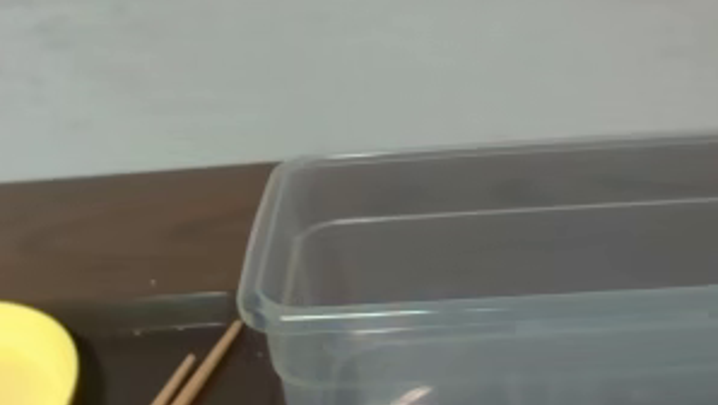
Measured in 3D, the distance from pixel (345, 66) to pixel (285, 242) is 12 in.
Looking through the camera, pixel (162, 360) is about 16 in away.
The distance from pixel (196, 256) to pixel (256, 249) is 9 in.
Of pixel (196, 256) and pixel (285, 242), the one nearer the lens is pixel (285, 242).
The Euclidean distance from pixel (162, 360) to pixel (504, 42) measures 13 in.
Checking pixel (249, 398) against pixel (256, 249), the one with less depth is pixel (256, 249).
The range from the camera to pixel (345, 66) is 23 in.
